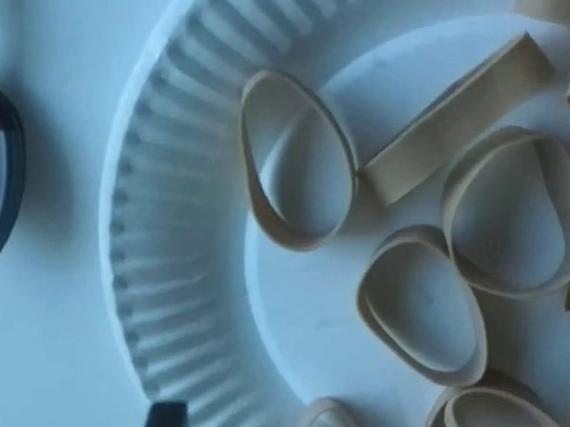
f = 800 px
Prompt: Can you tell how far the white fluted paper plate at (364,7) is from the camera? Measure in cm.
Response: 21.2cm

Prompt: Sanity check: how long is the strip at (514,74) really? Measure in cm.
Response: 5.5cm

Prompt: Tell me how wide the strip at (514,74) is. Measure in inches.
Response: 0.6in

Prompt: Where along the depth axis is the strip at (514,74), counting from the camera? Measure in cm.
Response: 20.4cm

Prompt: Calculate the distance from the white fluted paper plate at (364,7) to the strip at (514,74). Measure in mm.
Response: 43mm

